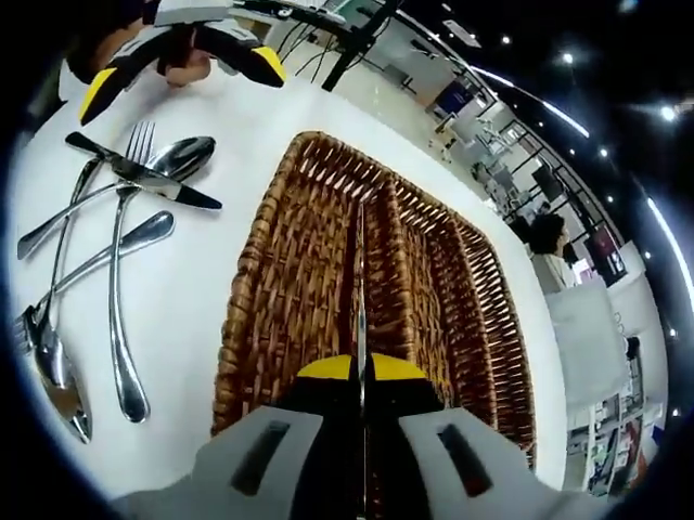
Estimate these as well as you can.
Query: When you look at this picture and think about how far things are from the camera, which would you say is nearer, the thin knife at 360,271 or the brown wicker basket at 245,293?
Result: The brown wicker basket.
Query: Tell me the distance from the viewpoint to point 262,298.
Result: 0.119 meters.
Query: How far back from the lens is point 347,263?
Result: 0.169 meters.
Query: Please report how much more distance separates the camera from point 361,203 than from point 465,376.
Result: 0.059 meters.
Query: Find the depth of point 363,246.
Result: 0.181 meters.
